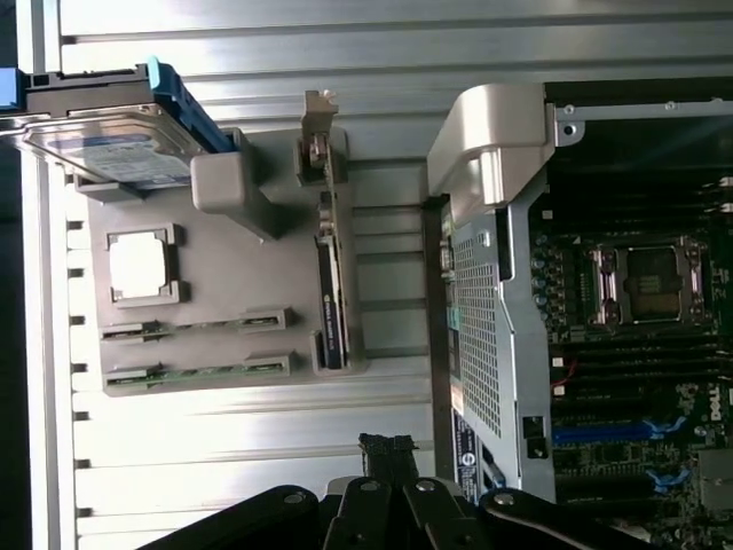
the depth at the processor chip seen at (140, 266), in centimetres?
35.4 cm
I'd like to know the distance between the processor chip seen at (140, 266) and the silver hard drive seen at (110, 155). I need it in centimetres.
10.1 cm
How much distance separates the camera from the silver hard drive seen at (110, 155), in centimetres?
28.1 cm
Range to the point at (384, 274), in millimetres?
378 mm
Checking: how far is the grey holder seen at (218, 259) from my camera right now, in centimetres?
36.9 cm
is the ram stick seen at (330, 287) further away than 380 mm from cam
no
